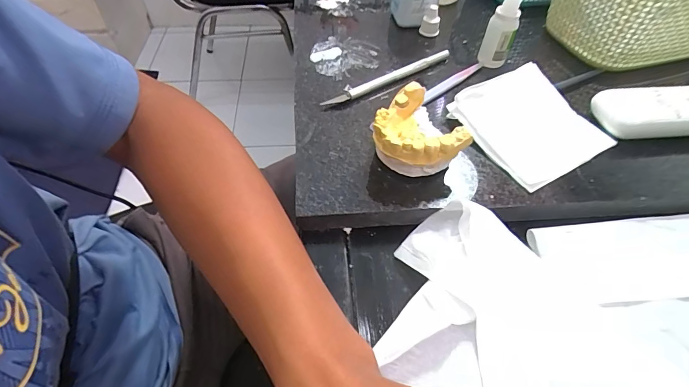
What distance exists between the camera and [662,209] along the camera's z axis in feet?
0.877

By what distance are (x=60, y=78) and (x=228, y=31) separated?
4.662ft

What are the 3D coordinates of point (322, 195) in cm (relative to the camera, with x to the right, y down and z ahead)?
(-1.5, 0.1, 25.4)

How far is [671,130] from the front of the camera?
288mm

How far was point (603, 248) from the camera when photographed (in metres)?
0.253

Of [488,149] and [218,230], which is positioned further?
[488,149]

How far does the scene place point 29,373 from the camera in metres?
0.220

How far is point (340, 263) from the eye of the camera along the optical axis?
0.243 metres

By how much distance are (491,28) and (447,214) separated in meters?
0.200

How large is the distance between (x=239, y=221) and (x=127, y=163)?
0.127m

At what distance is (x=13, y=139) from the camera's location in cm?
22.7

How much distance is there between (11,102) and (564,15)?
1.471 feet

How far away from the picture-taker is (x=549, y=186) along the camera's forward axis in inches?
10.47

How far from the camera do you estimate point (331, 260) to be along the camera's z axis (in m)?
0.243

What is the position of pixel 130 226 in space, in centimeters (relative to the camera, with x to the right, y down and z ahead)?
(-26.1, 4.0, 46.0)

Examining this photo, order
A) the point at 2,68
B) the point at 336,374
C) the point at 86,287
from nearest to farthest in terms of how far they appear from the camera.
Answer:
1. the point at 336,374
2. the point at 2,68
3. the point at 86,287

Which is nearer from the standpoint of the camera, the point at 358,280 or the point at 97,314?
the point at 358,280

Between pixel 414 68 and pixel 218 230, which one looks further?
pixel 414 68

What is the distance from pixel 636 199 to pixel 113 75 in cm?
35.2

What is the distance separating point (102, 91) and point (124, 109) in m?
0.015

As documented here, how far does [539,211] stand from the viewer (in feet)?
0.851

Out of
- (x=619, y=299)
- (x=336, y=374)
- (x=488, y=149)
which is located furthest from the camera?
(x=488, y=149)

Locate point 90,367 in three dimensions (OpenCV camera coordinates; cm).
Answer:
(-21.1, 14.5, 31.4)
